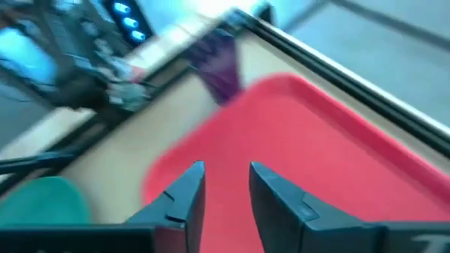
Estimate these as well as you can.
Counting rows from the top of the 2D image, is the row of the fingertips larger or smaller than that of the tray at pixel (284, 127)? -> The row number is larger for the fingertips.
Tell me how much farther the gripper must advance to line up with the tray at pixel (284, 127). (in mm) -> Looking down the gripper's axis, the fingertips are behind the tray at pixel (284, 127) by 322 mm.
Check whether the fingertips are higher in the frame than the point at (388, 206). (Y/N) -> Y.
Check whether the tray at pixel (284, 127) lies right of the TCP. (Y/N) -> Y
